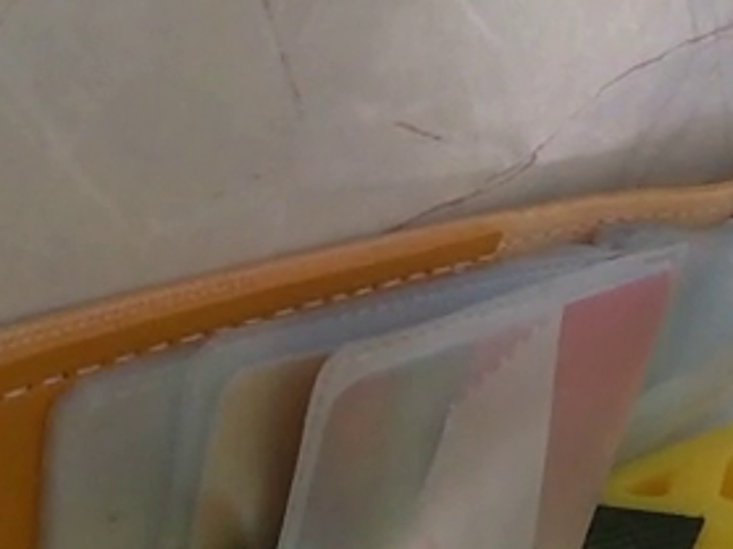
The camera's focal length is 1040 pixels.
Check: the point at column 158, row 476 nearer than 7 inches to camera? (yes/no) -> Yes.
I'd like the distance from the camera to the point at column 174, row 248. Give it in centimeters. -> Around 7.8 centimeters.
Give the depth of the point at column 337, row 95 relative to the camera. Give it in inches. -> Around 3.2 inches.
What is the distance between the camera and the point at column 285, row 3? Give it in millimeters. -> Around 73 millimeters.
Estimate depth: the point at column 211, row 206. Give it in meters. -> Around 0.078 meters.
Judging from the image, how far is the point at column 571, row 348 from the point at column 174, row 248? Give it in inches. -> Around 1.8 inches.
